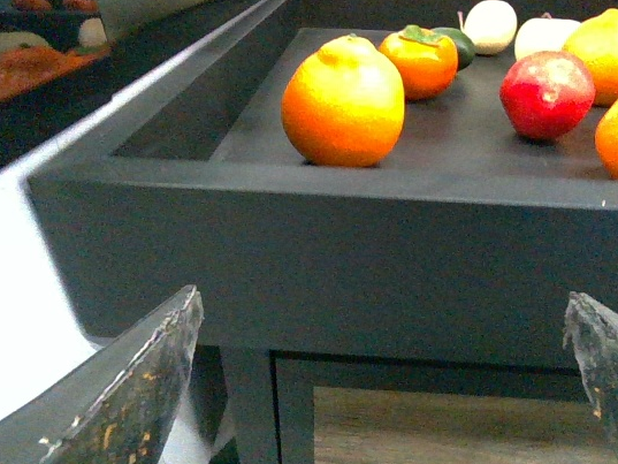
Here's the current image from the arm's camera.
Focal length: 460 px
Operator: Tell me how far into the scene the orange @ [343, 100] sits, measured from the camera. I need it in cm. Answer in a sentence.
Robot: I'd estimate 28.5 centimeters.
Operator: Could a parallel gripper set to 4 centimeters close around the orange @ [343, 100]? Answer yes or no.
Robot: no
